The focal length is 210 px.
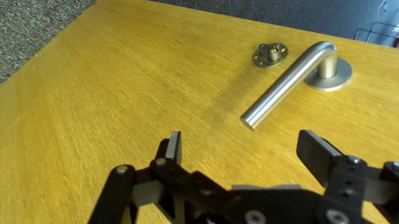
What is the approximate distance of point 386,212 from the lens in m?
0.108

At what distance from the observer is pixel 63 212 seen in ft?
1.039

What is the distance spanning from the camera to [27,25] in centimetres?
83.4

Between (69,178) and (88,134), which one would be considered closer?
(69,178)

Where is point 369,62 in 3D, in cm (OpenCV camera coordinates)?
(19.5, -5.6, 24.0)

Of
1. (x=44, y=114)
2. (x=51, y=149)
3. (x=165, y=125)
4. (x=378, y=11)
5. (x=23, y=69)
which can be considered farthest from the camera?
(x=378, y=11)

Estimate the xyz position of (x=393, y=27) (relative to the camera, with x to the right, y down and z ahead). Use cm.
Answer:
(186.5, -80.1, 202.1)

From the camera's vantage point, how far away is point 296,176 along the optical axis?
208 millimetres

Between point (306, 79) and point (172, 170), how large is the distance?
22.1 centimetres

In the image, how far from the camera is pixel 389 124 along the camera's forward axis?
19.9 centimetres

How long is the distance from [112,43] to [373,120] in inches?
23.20

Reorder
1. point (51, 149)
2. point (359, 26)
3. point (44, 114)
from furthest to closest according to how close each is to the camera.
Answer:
point (359, 26), point (44, 114), point (51, 149)

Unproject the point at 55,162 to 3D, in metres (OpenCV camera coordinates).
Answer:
(-0.261, 0.094, 0.398)

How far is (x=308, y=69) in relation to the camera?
206mm

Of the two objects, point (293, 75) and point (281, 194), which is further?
point (293, 75)

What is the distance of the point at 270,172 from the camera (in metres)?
0.220

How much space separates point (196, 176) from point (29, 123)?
0.619 m

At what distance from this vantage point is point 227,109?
0.945ft

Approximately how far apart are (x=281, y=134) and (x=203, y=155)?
3.75 inches

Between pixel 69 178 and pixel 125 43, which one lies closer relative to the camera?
pixel 69 178

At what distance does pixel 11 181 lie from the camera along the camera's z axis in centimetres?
43.4

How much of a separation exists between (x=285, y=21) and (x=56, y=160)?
1910mm

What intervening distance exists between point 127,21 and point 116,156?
1.499 ft
